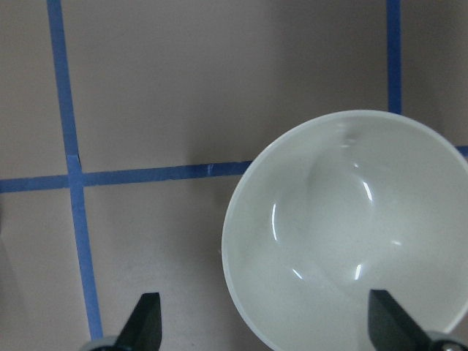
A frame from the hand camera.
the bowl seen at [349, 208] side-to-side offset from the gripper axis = right by 7cm
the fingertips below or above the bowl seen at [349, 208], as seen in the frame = below
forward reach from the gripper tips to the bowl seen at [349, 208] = 10cm
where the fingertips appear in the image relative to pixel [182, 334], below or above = above
